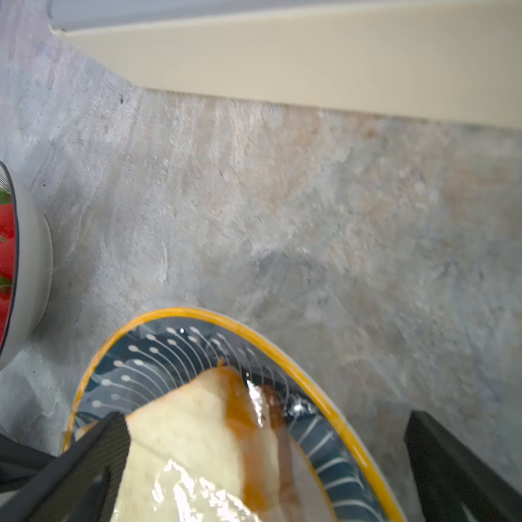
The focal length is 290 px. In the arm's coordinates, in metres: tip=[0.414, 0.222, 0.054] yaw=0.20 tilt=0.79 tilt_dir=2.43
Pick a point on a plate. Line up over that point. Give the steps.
Plate: at (173, 343)
Going straight down, the gripper lands at: (286, 419)
Error right in the image ≈ -0.065 m
Error up in the image ≈ 0.018 m
Image right, in the arm's axes = (cos(yaw), sin(yaw)) = (cos(0.20), sin(0.20)) = (0.980, 0.199)
Image up, in the arm's axes = (-sin(yaw), cos(yaw)) = (-0.199, 0.980)
Move = error right * image right + error up * image up = -0.065 * (0.980, 0.199) + 0.018 * (-0.199, 0.980) = (-0.067, 0.005) m
Target = tip + move = (0.414, 0.222) + (-0.067, 0.005) = (0.347, 0.227) m
Distance to move = sqrt((-0.067)^2 + 0.005^2) = 0.067 m
Lined up to begin with (within 0.02 m)? 0.067 >= 0.02, so no
